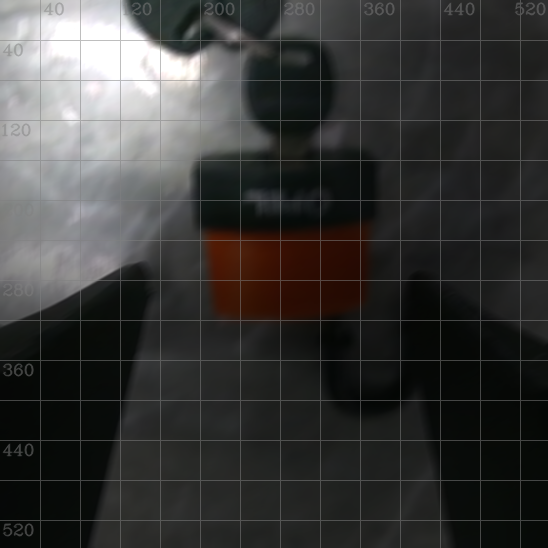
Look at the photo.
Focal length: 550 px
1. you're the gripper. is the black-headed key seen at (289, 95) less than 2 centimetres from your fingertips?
No.
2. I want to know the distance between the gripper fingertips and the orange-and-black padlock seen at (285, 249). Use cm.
Approx. 1.7 centimetres.
